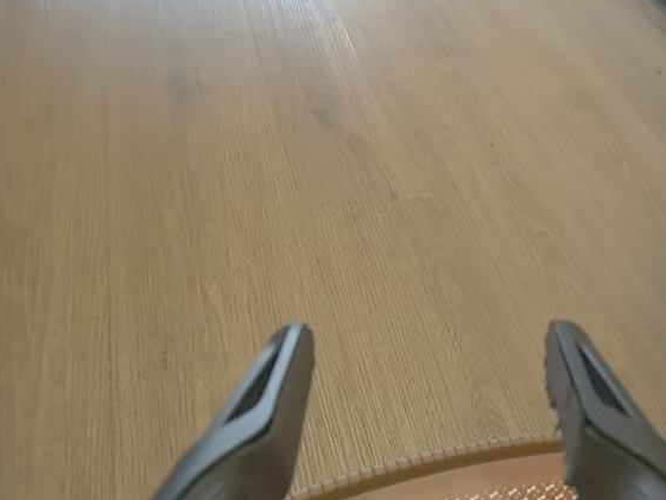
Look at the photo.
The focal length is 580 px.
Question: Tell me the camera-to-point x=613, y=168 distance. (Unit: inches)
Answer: Approx. 28.9 inches

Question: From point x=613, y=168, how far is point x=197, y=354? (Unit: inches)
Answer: Approx. 22.4 inches

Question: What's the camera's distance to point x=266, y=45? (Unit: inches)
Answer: Approx. 33.4 inches

